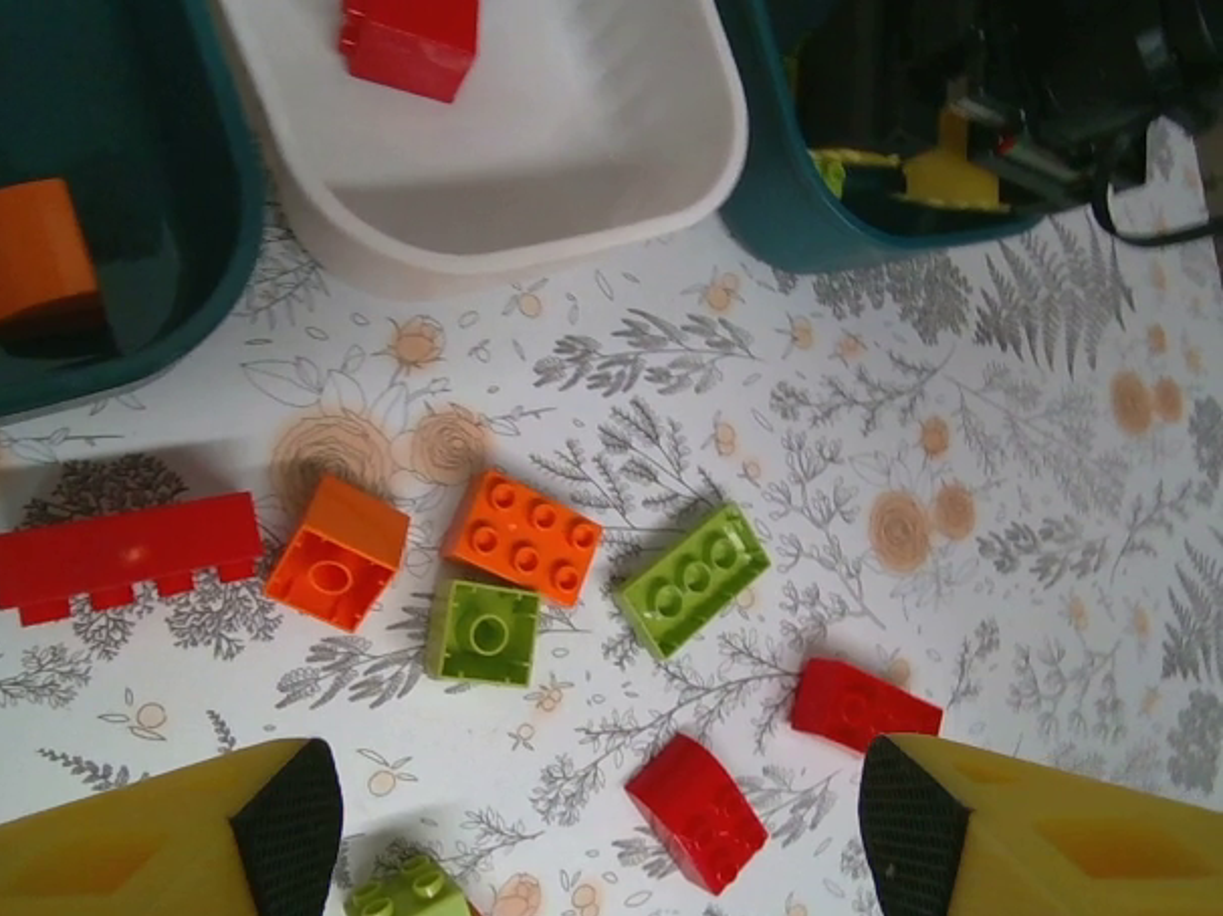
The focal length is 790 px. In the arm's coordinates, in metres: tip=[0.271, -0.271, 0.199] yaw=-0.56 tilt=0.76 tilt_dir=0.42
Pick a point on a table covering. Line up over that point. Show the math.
Table covering: at (1060, 606)
Spot straight below the gripper: (336, 675)
Gap right in the image: about 0.375 m
Gap up in the image: about 0.017 m
Image right, in the arm's axes = (cos(yaw), sin(yaw)) = (cos(-0.56), sin(-0.56)) = (0.847, -0.531)
Image up, in the arm's axes = (-sin(yaw), cos(yaw)) = (0.531, 0.847)
Move = gap right * image right + gap up * image up = 0.375 * (0.847, -0.531) + 0.017 * (0.531, 0.847) = (0.327, -0.185) m
New position = tip + move = (0.271, -0.271) + (0.327, -0.185) = (0.598, -0.456) m
Distance to move = sqrt(0.327^2 + (-0.185)^2) = 0.376 m
Lined up to begin with (within 0.02 m)? 0.376 >= 0.02, so no
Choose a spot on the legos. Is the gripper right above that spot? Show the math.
Legos: at (523, 535)
Spot straight below the gripper: (336, 675)
Gap right in the image: about 0.058 m
Gap up in the image: about 0.045 m
Image right, in the arm's axes = (cos(yaw), sin(yaw)) = (cos(-0.56), sin(-0.56)) = (0.847, -0.531)
Image up, in the arm's axes = (-sin(yaw), cos(yaw)) = (0.531, 0.847)
Move = gap right * image right + gap up * image up = 0.058 * (0.847, -0.531) + 0.045 * (0.531, 0.847) = (0.073, 0.007) m
New position = tip + move = (0.271, -0.271) + (0.073, 0.007) = (0.344, -0.264) m
Distance to move = sqrt(0.073^2 + 0.007^2) = 0.073 m
Lined up (within 0.02 m)? 0.073 >= 0.02, so no
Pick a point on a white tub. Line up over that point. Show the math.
White tub: at (537, 200)
Spot straight below the gripper: (336, 675)
Gap right in the image: about 0.070 m
Gap up in the image: about 0.177 m
Image right, in the arm's axes = (cos(yaw), sin(yaw)) = (cos(-0.56), sin(-0.56)) = (0.847, -0.531)
Image up, in the arm's axes = (-sin(yaw), cos(yaw)) = (0.531, 0.847)
Move = gap right * image right + gap up * image up = 0.070 * (0.847, -0.531) + 0.177 * (0.531, 0.847) = (0.153, 0.113) m
New position = tip + move = (0.271, -0.271) + (0.153, 0.113) = (0.424, -0.158) m
Distance to move = sqrt(0.153^2 + 0.113^2) = 0.190 m
Lined up to begin with (within 0.02 m)? 0.190 >= 0.02, so no
